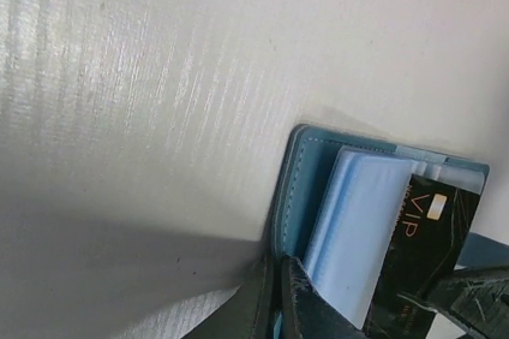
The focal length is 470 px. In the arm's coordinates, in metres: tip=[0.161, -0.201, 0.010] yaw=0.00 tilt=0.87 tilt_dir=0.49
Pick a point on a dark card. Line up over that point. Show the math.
Dark card: pixel (430, 232)
Going straight down, the gripper lands at: (275, 263)
Gap right in the image ≈ 0.077 m
Gap up in the image ≈ -0.017 m, ignoring height (the point only appears above the landing spot because of the viewpoint)
Image right, in the arm's axes = (cos(yaw), sin(yaw)) = (cos(0.00), sin(0.00)) = (1.000, 0.000)
Image up, in the arm's axes = (-sin(yaw), cos(yaw)) = (0.000, 1.000)
Move = gap right × image right + gap up × image up = 0.077 × (1.000, 0.000) + (-0.017) × (0.000, 1.000) = (0.077, -0.017) m
Target = tip + move = (0.161, -0.201) + (0.077, -0.017) = (0.238, -0.218) m
Distance to move = √(0.077² + (-0.017)²) = 0.079 m
Lined up to begin with (within 0.02 m)? 0.079 ≥ 0.02, so no
